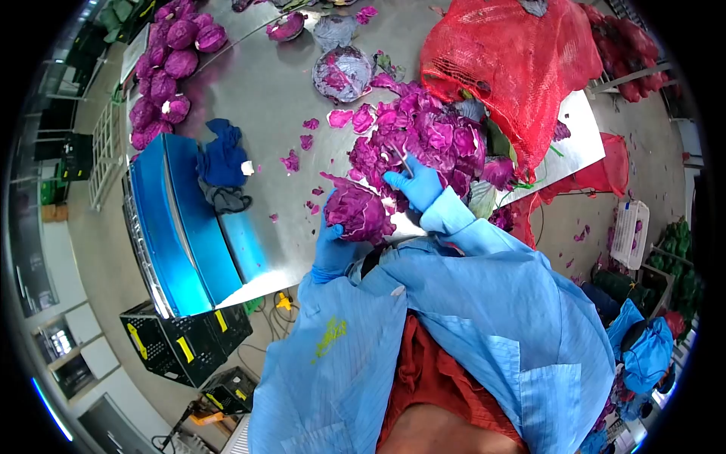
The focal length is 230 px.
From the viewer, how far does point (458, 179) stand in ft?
1.571

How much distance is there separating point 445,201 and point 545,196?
3.770 feet

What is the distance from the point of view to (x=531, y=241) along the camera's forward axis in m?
0.612

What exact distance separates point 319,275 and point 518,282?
0.320 metres

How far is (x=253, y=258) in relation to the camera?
60.1 cm

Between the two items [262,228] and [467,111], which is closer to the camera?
[467,111]

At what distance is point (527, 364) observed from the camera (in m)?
0.132

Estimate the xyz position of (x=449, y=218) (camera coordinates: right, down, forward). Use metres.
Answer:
(0.156, -0.018, 0.364)

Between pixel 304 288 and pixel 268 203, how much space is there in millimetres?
268

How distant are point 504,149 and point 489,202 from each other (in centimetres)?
13.7

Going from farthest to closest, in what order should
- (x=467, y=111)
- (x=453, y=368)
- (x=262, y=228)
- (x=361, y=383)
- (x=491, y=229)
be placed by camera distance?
(x=262, y=228)
(x=467, y=111)
(x=491, y=229)
(x=361, y=383)
(x=453, y=368)

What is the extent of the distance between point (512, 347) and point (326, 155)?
0.529m

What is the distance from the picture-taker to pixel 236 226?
0.589 m

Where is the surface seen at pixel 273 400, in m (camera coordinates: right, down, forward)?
(-0.087, 0.184, 0.188)

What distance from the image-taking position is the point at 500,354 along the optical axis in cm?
13.2

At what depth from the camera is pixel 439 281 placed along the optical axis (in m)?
0.257

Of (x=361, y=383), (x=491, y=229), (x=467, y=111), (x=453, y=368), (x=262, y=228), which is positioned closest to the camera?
(x=453, y=368)

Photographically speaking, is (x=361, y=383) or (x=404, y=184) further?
(x=404, y=184)

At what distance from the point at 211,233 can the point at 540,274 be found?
686mm

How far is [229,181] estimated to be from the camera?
1.824 feet

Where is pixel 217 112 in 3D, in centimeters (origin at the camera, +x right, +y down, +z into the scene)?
(-42.6, -35.9, 55.9)

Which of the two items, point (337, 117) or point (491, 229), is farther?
point (337, 117)

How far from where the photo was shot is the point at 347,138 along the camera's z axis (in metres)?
0.529
